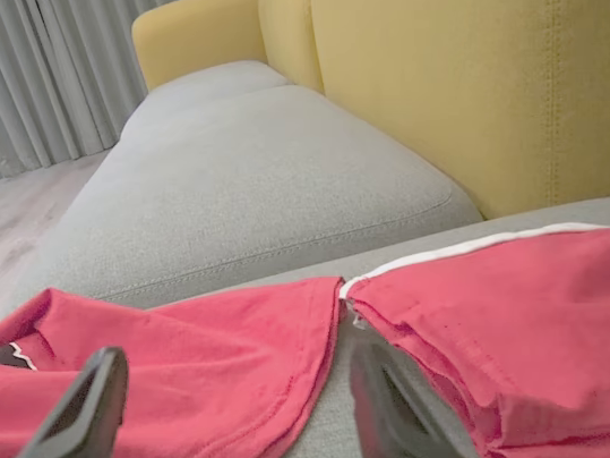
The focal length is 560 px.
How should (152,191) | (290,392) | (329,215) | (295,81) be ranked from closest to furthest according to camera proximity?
(290,392)
(329,215)
(152,191)
(295,81)

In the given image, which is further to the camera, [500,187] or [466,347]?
[500,187]

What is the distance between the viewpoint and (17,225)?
230.9 centimetres

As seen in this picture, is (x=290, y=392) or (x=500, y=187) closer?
(x=290, y=392)

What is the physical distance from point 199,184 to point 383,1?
40.7 cm

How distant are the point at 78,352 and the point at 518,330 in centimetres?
23.0

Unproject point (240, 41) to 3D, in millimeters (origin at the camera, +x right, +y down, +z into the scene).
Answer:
(-303, -839, 2672)

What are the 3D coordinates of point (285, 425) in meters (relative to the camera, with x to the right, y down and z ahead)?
(-0.008, 0.086, 0.237)

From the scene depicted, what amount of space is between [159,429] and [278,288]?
4.89 inches

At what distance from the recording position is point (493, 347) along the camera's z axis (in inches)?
8.59

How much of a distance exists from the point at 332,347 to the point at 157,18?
2.71 metres

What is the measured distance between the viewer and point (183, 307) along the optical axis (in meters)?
0.34

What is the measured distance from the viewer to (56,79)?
3420 mm

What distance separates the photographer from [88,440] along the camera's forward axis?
0.08 m

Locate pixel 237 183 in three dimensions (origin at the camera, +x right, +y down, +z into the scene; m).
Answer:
(-0.086, -0.056, 0.709)

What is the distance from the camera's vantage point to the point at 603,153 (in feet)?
1.82

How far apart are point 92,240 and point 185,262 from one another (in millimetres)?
146

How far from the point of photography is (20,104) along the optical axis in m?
3.40

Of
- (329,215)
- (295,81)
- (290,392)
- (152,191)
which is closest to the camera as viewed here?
(290,392)

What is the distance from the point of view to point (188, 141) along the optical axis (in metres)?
1.01

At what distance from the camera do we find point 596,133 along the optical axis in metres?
0.55

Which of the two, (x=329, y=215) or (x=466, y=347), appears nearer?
(x=466, y=347)
